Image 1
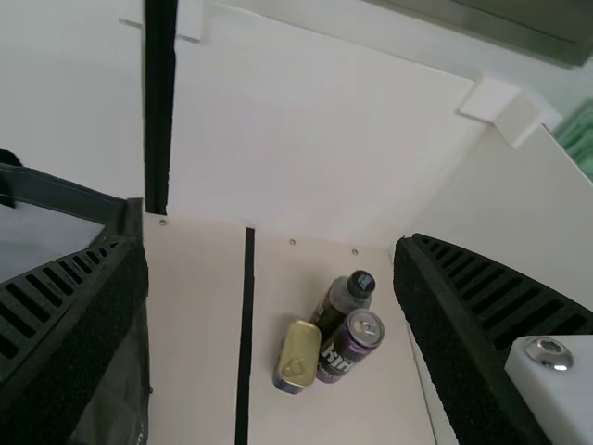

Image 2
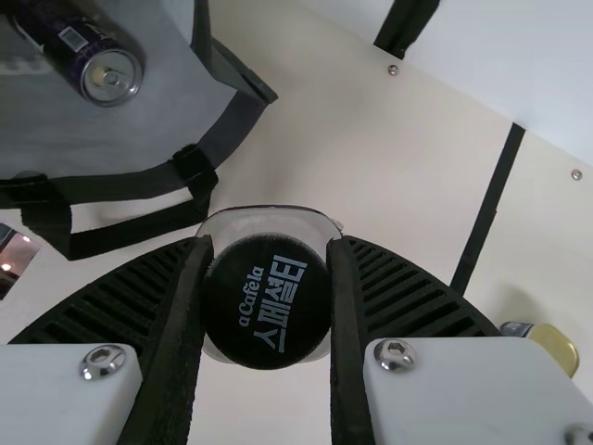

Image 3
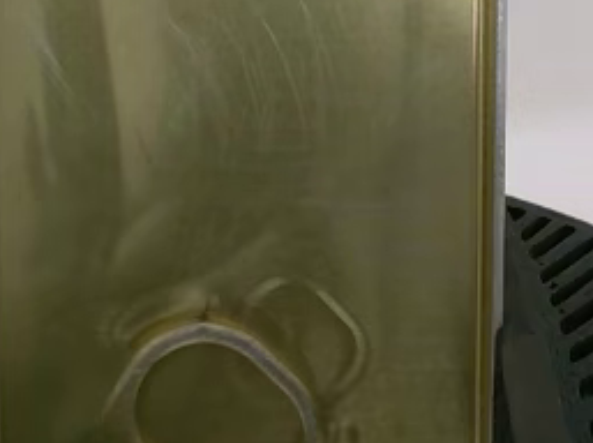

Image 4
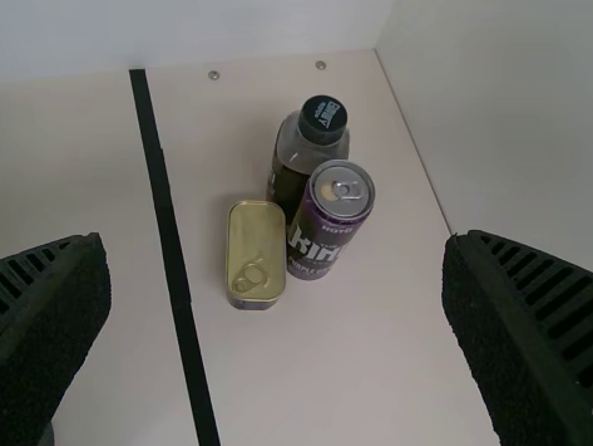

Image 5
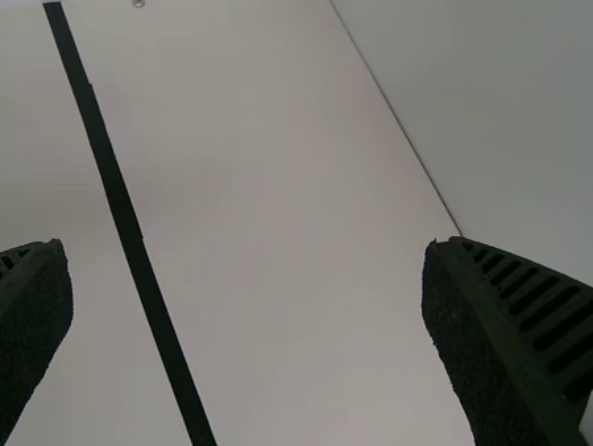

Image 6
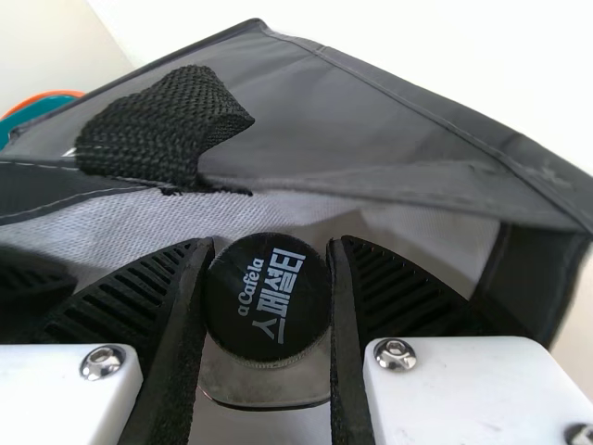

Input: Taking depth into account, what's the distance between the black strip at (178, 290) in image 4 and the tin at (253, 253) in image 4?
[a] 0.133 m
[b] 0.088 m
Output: b
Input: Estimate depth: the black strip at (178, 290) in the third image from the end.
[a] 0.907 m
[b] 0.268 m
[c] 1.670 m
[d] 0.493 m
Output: d
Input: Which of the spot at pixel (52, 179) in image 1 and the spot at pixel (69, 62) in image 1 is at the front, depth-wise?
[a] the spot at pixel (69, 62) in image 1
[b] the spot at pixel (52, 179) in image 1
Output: b
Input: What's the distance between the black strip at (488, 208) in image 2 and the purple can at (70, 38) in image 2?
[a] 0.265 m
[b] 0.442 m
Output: b
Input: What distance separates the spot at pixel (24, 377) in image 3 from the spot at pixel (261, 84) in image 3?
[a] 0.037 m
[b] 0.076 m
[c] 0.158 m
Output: a
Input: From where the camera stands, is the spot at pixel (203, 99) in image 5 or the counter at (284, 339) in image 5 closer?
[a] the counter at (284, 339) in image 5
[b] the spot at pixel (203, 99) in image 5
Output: a
